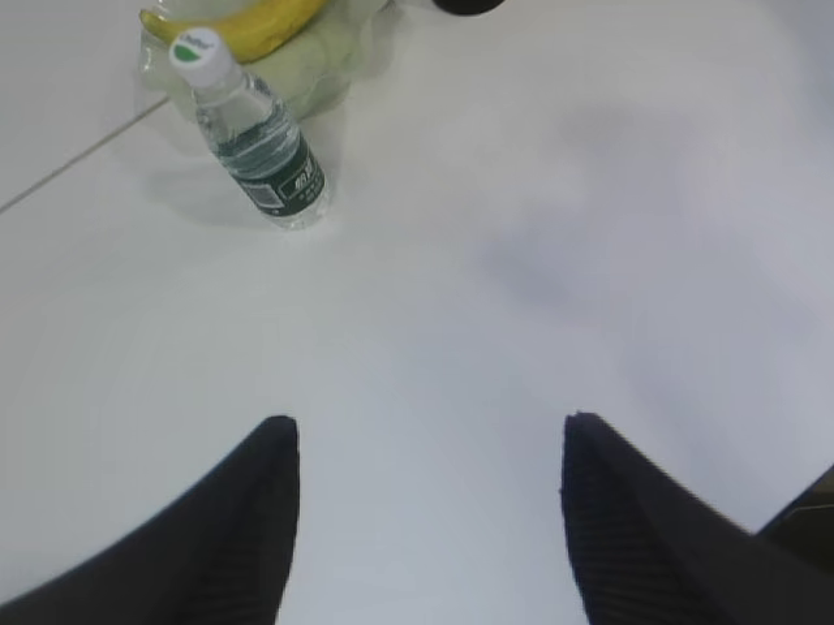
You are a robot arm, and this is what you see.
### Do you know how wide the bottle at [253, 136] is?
2.2 inches

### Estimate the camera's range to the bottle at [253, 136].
16.5 inches

